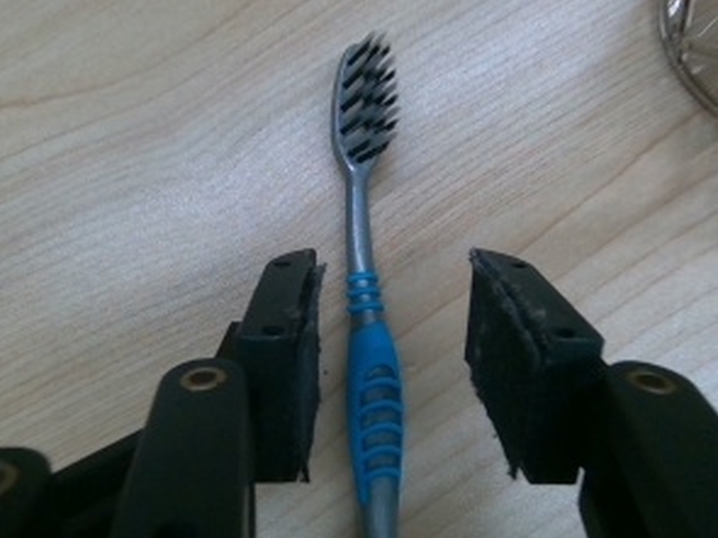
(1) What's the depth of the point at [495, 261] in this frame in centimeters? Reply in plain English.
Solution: 9.4 centimeters or so.
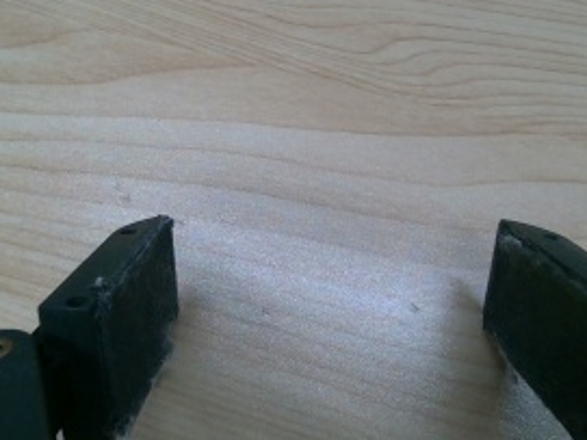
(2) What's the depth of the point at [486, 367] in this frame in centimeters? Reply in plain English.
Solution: 9.7 centimeters or so.
